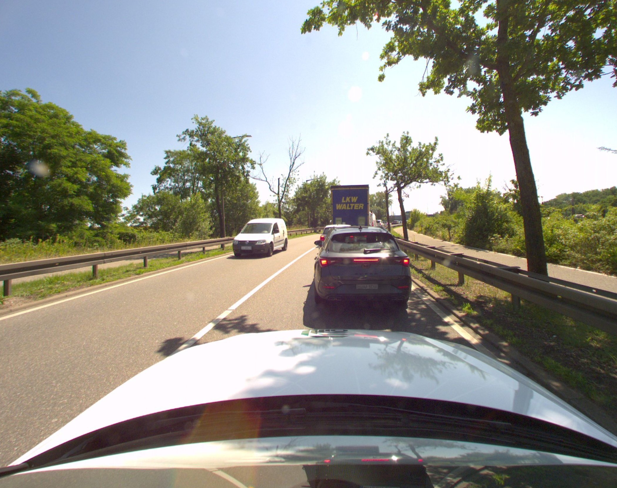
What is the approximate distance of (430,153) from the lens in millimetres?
13210

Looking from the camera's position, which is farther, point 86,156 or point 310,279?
point 86,156

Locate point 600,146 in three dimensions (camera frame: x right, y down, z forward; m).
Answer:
(12.36, -4.04, 11.24)

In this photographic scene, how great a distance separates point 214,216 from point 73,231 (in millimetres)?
12807

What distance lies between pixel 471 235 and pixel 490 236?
1966mm

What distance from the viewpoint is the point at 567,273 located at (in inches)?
267

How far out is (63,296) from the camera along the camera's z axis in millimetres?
6311

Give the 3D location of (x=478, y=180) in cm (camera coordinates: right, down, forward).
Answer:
(839, -310, 1345)

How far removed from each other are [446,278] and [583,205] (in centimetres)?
691

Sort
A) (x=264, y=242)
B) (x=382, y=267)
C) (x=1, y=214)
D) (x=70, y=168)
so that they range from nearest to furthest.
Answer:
(x=382, y=267) < (x=264, y=242) < (x=1, y=214) < (x=70, y=168)

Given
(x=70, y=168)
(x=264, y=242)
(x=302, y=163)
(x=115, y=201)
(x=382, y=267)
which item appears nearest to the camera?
(x=382, y=267)

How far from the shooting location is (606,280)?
19.1 feet

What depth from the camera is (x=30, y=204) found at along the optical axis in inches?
745

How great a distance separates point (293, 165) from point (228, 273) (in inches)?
866

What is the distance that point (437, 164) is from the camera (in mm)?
16415

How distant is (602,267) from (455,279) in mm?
3630

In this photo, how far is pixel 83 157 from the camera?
800 inches

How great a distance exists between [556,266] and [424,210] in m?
29.6

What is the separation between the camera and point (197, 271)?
949 cm

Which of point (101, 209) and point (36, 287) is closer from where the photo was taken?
point (36, 287)

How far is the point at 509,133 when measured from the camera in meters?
4.73

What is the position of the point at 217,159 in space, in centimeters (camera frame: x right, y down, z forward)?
(-563, -522, 1766)

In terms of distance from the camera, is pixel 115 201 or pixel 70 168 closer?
pixel 70 168
